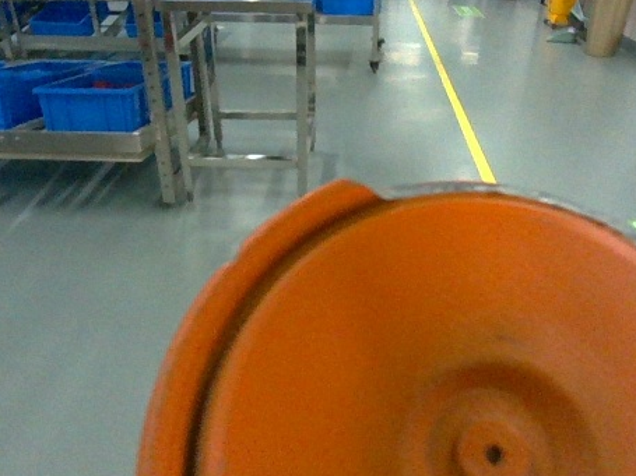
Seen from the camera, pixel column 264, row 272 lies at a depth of 8.2 centimetres.
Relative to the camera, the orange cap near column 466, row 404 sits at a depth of 7.8 centimetres.
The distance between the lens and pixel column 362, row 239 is 8.4 centimetres.
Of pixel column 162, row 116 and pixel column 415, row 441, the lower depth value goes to pixel column 415, row 441.
